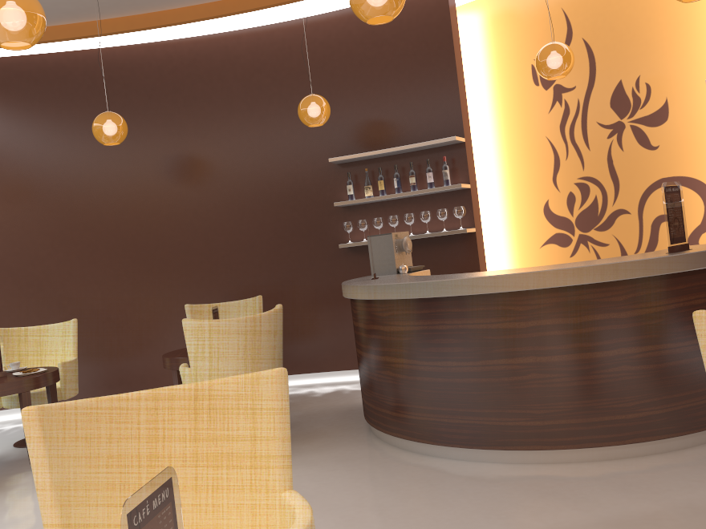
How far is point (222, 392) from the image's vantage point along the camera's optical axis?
7.04 feet

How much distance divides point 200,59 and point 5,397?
12.7 feet

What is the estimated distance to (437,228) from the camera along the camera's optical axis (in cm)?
702

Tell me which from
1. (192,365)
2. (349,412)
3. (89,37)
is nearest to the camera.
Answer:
(192,365)

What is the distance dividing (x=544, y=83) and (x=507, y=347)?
3917 mm

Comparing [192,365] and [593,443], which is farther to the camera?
[192,365]

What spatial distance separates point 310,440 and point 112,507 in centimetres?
321

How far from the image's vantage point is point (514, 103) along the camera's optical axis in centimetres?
732

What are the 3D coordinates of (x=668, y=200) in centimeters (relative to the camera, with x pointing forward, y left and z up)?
(420, -184, 37)

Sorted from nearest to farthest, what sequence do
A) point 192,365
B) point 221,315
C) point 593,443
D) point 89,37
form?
point 593,443, point 192,365, point 221,315, point 89,37

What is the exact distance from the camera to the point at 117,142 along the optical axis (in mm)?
6094

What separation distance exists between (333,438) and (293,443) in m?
0.29

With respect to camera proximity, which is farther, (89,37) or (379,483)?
(89,37)

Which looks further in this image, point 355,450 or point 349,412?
point 349,412

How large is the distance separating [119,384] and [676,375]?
5.60m

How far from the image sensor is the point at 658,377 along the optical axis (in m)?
4.00

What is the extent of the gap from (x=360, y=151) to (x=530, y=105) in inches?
69.9

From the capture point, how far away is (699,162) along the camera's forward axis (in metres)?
6.29

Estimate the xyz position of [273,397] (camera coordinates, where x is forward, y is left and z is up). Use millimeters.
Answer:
(2050, 230, -383)

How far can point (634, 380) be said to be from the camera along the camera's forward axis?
398 cm

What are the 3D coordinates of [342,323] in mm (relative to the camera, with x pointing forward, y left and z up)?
(7408, 106, -613)

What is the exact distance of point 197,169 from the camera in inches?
297

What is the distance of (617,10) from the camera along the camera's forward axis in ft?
21.7
